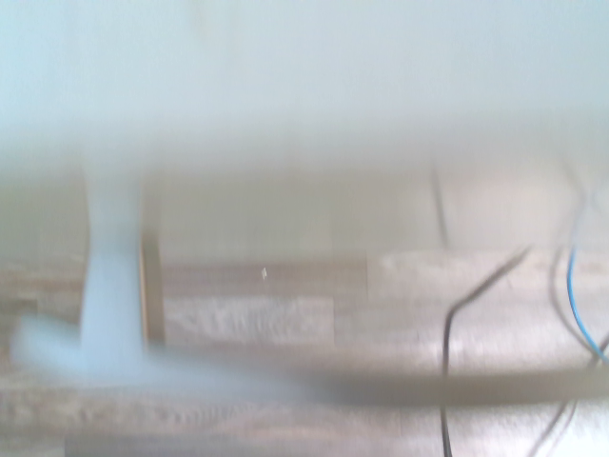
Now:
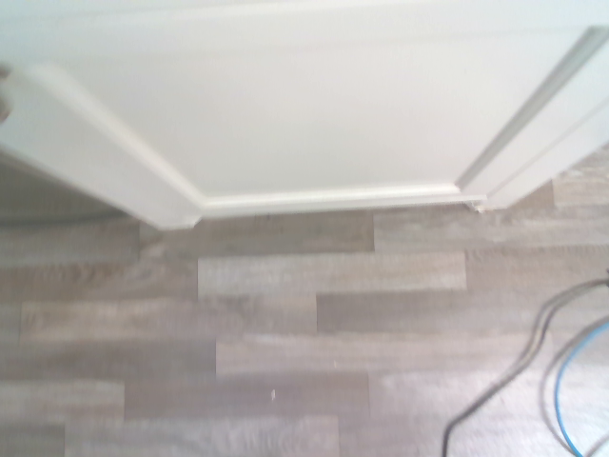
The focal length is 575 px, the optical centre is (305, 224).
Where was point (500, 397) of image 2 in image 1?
[508, 279]
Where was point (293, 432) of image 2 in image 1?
[285, 313]
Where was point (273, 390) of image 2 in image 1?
[264, 268]
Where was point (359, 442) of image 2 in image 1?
[355, 324]
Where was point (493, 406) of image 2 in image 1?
[500, 289]
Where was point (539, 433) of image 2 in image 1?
[548, 319]
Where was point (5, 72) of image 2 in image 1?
out of view
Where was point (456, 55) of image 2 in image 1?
out of view
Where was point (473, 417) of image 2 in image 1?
[478, 301]
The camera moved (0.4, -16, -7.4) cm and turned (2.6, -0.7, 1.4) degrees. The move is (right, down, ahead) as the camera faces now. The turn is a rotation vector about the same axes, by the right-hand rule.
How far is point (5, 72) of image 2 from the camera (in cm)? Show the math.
Same point in image 1: out of view, so can't triangulate
Estimated depth ≈ 36.4 cm
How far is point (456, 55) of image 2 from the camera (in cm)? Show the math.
Same point in image 1: out of view, so can't triangulate
Estimated depth ≈ 40.6 cm
